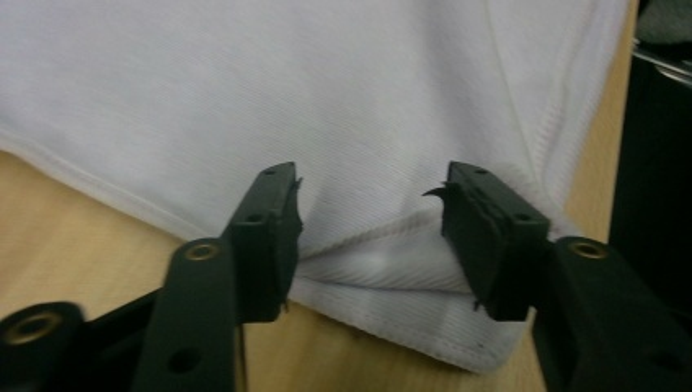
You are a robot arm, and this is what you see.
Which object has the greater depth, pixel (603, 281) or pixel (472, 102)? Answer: pixel (472, 102)
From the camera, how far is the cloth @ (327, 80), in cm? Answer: 13.4 centimeters
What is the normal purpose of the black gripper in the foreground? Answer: It is normally used for grasping and holding objects.
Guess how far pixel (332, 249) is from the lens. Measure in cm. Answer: 10.2 centimeters
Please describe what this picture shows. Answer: The picture shows a white cloth with a folded corner lying on a light wooden surface, with the two dark jaws of a gripper positioned over it.
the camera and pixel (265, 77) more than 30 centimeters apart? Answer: no
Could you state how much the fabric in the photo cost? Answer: The price of the fabric cannot be determined from the photo.
